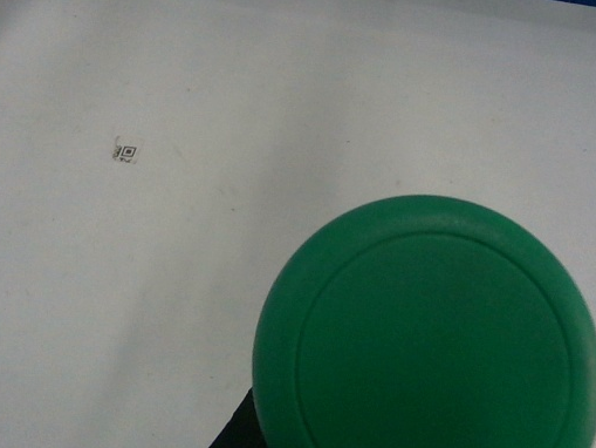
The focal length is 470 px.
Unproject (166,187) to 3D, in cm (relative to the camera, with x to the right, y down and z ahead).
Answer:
(-7.7, -2.2, 28.4)

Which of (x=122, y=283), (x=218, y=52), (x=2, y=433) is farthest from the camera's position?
(x=218, y=52)

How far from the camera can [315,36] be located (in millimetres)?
355

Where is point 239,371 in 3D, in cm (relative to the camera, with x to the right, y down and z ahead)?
(-2.8, 7.2, 22.9)

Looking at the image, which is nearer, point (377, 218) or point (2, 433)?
point (377, 218)

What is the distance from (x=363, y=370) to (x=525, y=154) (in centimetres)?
28.6

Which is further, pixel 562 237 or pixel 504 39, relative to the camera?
pixel 504 39

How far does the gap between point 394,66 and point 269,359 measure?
0.316m

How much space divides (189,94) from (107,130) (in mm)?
58

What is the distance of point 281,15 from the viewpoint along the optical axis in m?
0.367

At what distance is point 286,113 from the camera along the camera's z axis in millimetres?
315

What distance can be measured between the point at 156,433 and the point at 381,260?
19.3 cm

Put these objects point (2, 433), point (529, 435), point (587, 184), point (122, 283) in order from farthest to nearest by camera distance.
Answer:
point (587, 184) > point (122, 283) > point (2, 433) > point (529, 435)

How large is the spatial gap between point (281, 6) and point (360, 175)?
17.2 centimetres

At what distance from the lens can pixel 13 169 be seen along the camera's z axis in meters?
0.291

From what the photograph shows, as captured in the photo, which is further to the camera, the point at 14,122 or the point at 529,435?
the point at 14,122

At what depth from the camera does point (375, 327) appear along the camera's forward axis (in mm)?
60

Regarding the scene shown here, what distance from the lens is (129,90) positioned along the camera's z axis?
0.324 meters

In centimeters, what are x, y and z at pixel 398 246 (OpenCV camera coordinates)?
(1.4, 0.3, 6.2)

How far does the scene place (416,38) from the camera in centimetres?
35.6

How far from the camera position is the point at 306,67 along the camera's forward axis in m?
0.338

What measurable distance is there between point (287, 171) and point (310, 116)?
0.048 metres

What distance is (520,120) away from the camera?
1.033 feet
